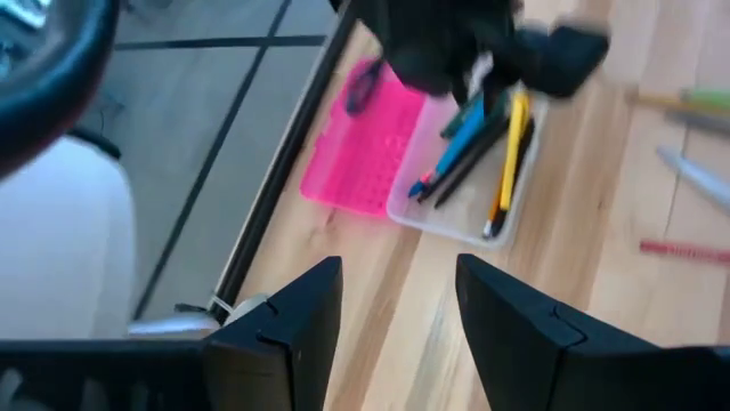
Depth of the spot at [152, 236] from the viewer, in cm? Roughly 203.0 cm from the viewpoint.
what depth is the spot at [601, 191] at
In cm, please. Roughly 36.0 cm.
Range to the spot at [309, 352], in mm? About 70 mm.
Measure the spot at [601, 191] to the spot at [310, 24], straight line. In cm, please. Looks like 203.0 cm.
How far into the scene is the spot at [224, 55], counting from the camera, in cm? Approximately 229.9 cm.
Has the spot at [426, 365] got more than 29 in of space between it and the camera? nope
